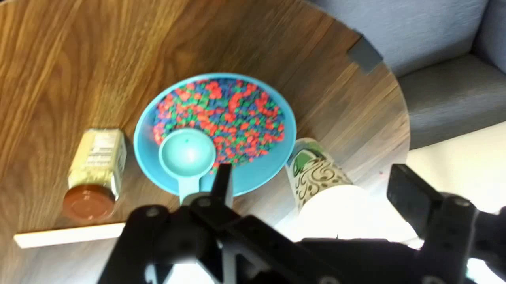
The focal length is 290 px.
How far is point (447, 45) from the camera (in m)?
1.209
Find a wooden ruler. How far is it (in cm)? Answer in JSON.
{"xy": [71, 235], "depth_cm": 44.7}
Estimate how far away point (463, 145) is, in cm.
137.6
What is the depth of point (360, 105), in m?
0.412
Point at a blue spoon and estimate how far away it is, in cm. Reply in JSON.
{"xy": [187, 153], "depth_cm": 33.2}
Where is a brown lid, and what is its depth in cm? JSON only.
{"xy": [89, 202], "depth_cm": 27.4}
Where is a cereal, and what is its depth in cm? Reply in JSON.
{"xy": [237, 114], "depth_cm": 31.4}
